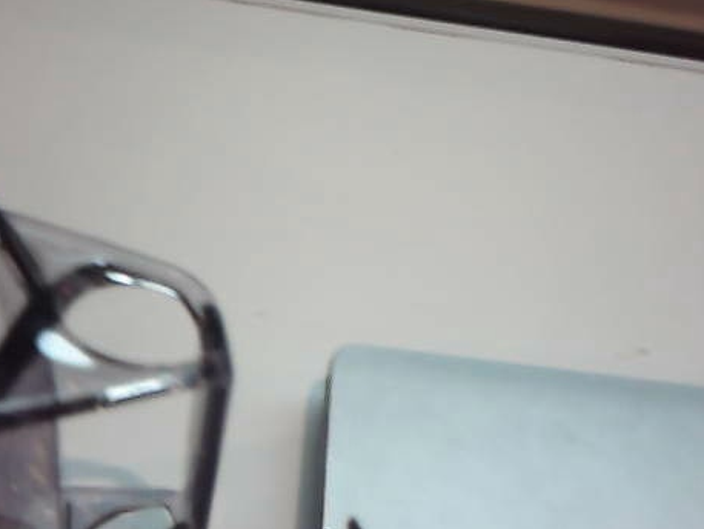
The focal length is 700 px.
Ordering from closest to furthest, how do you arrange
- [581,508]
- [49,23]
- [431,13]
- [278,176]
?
[581,508] < [278,176] < [49,23] < [431,13]

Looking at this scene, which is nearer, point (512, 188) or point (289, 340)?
point (289, 340)

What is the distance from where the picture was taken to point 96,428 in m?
0.200

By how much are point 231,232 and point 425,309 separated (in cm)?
8.1

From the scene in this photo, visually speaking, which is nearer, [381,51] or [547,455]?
[547,455]

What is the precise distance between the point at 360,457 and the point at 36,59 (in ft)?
0.906

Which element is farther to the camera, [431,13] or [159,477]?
[431,13]

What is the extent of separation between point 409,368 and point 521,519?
0.051 metres

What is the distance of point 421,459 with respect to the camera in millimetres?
182

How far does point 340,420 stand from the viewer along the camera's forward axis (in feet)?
0.613

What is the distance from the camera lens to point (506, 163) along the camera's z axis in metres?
0.342

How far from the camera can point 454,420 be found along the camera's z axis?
7.59 inches

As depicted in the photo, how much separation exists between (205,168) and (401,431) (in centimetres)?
16.2

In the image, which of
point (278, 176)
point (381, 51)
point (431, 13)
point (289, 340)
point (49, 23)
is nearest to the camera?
point (289, 340)

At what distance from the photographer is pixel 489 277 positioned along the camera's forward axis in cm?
27.6

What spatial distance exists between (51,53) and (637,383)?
31.2 cm

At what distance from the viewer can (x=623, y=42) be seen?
479 millimetres

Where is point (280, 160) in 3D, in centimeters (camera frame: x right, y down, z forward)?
(-3.2, -4.7, 31.4)

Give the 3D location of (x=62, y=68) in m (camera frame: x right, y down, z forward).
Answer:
(-0.143, -0.097, 0.344)

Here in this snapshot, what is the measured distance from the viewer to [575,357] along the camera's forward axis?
0.825ft

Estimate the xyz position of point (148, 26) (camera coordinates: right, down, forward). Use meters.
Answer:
(-0.114, -0.133, 0.390)

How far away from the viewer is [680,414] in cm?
20.8

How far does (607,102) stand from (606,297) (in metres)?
0.173
